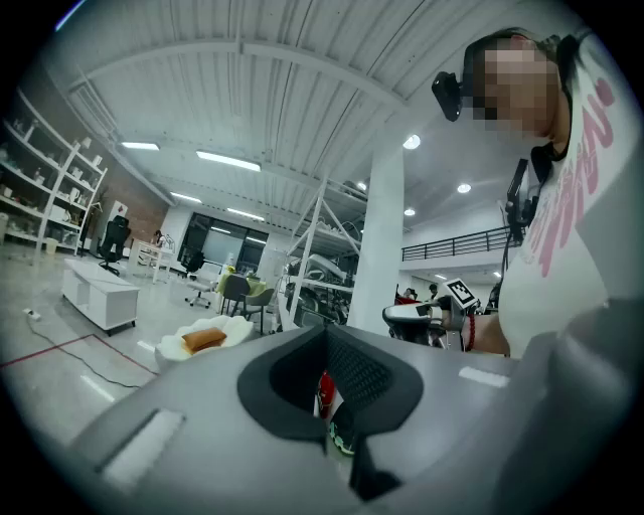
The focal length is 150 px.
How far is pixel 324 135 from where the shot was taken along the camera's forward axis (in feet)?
5.779

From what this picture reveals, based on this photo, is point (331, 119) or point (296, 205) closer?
point (331, 119)

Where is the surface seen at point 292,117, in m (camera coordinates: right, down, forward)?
(-0.390, -1.720, 1.534)

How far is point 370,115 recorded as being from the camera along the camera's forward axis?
4.394ft

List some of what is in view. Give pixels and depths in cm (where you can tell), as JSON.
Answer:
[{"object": "pillow", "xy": [204, 338], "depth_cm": 96.9}, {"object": "seat", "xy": [172, 350]}]

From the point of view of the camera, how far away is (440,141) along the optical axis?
4.522ft

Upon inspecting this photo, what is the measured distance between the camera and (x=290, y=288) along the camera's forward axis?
256.7 centimetres

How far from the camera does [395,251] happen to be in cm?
111.6

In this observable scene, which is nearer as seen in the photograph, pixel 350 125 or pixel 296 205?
pixel 350 125

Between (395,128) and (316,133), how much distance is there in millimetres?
1032

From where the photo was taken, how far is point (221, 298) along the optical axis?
8.024 feet

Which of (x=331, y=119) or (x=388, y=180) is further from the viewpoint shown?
(x=331, y=119)

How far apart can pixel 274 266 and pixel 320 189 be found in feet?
15.177

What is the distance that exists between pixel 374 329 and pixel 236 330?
3.744ft

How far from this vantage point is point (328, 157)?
2155 millimetres

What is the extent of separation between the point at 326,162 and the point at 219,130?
1.835m

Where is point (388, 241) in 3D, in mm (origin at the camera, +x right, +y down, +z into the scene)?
(508, -75, 1109)

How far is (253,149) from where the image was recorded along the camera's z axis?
2.154 metres
